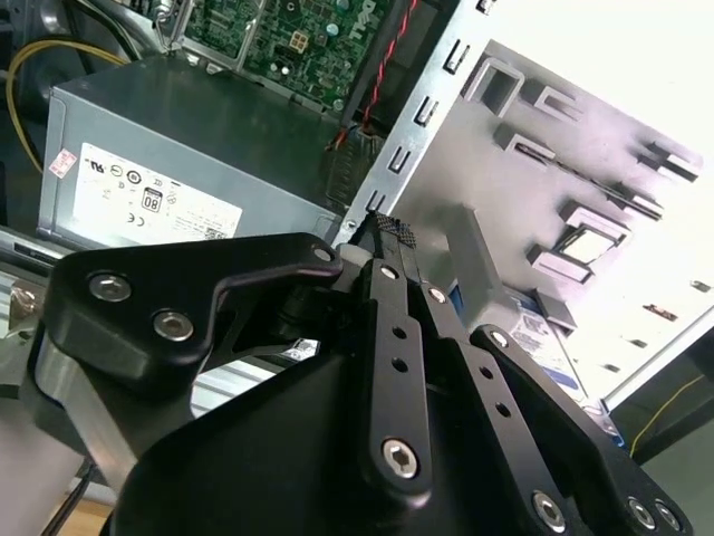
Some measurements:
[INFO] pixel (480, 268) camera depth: 29.7 cm
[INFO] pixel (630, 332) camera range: 45.0 cm
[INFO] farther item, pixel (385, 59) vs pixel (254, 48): Pixel (254, 48)
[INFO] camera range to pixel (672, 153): 33.8 cm
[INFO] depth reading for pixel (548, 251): 38.5 cm
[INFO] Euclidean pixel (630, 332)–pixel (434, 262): 22.7 cm
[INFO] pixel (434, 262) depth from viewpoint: 40.3 cm
